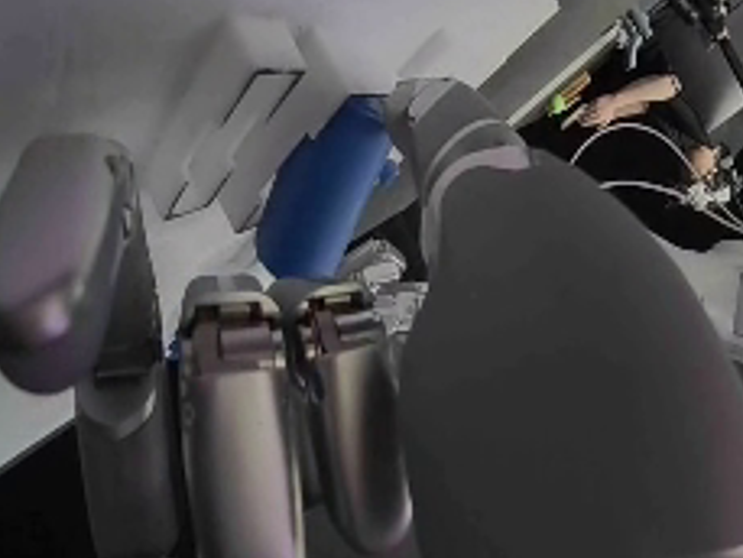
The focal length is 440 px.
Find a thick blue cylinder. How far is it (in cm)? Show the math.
Location: (319, 193)
Endpoints: (282, 166), (364, 204)
Size in pixels = √((364 − 282)² + (204 − 166)²) = 90 px
Real size ≈ 2.9 cm
Depth = focal length × real size / size in pixels = 440 × 2.9 / 90 = 14.2 cm
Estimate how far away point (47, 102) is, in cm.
6.7
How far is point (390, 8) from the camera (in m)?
0.142
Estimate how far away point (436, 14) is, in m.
0.171
